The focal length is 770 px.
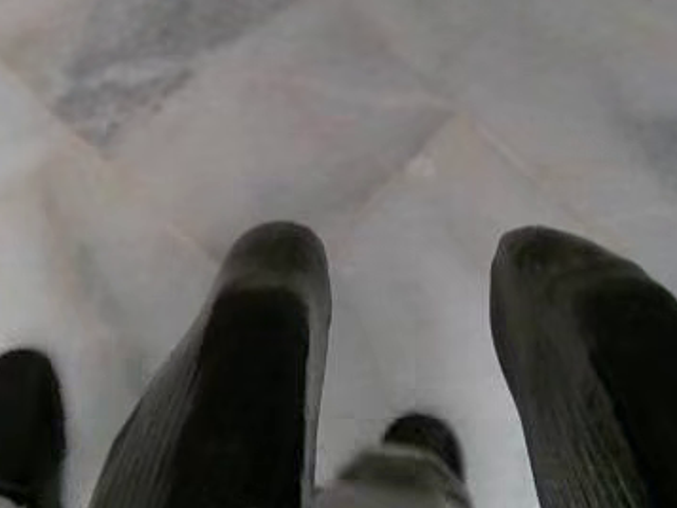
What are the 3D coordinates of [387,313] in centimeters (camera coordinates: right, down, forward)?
(4.1, 5.0, 66.1)

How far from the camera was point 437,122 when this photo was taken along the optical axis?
67.7 centimetres

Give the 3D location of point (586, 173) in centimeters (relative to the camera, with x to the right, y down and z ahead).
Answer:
(21.0, -6.9, 66.3)

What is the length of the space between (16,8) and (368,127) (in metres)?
0.377

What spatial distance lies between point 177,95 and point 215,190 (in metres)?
0.100

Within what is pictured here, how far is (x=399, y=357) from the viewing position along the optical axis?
65.5cm

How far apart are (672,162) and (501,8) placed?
198 millimetres

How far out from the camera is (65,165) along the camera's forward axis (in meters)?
0.706

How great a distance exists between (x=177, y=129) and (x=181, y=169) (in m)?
0.039

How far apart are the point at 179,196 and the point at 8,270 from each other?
0.176 meters

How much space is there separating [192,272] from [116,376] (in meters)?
0.114

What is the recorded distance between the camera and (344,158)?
68.1 centimetres

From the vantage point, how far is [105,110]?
70.9 centimetres

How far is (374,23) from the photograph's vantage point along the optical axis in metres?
0.694

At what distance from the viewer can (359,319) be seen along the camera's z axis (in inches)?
26.06

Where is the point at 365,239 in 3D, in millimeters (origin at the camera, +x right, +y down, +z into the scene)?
(22, -13, 670)

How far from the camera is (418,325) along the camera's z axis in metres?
0.657

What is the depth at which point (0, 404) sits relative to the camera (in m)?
0.650
